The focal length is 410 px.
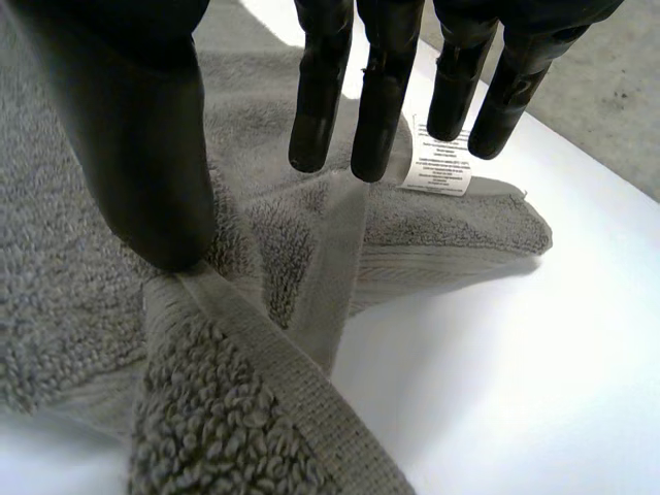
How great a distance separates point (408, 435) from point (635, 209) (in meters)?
0.418

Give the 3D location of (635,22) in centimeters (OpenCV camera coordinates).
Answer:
(37.0, -26.6, 48.2)

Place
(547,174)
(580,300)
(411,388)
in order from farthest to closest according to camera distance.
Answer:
(547,174) > (580,300) > (411,388)

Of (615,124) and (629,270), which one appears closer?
(629,270)

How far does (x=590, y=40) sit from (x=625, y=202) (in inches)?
8.64

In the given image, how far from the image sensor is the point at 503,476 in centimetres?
23.0

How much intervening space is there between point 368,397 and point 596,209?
35.8cm

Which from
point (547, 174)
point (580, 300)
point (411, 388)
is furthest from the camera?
point (547, 174)

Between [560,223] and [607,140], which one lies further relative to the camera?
[607,140]

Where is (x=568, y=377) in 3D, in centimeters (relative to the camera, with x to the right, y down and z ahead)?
(17.0, 9.4, 28.3)

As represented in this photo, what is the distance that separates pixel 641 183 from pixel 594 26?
0.208m

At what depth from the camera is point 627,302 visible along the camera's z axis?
0.346m

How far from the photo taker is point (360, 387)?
23.8cm

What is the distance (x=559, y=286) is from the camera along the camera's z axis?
1.103 ft

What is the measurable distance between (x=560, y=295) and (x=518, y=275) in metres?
0.045

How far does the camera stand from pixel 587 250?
1.245 feet

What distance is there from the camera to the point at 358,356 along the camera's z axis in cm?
24.7

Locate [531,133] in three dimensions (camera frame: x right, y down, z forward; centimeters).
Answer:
(27.1, -14.6, 53.3)

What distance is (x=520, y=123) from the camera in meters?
0.548

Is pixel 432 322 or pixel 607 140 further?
pixel 607 140

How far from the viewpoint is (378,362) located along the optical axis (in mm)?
250

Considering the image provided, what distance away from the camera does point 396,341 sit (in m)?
0.262
